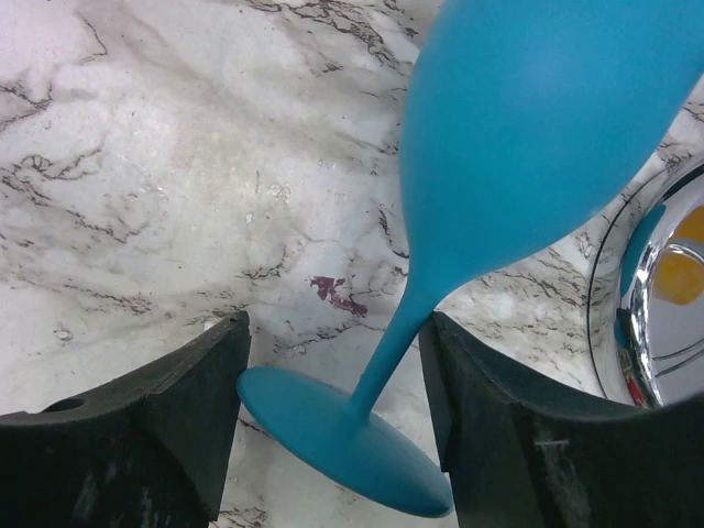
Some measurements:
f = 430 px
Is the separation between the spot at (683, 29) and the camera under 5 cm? Nope.
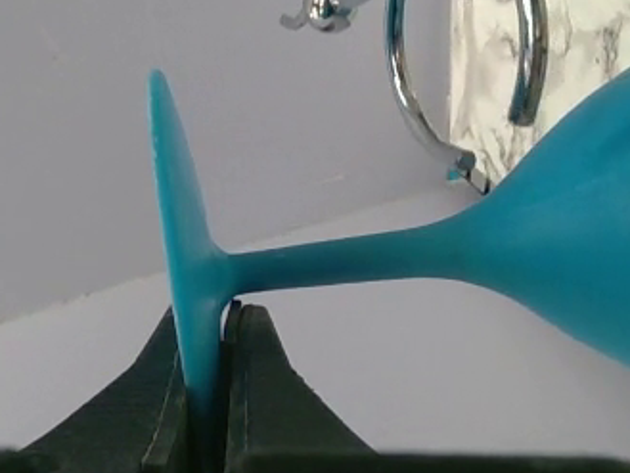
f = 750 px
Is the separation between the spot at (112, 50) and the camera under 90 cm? Yep.
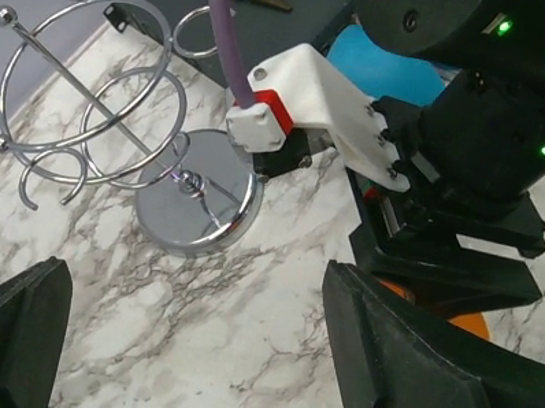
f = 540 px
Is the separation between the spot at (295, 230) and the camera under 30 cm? Nope.
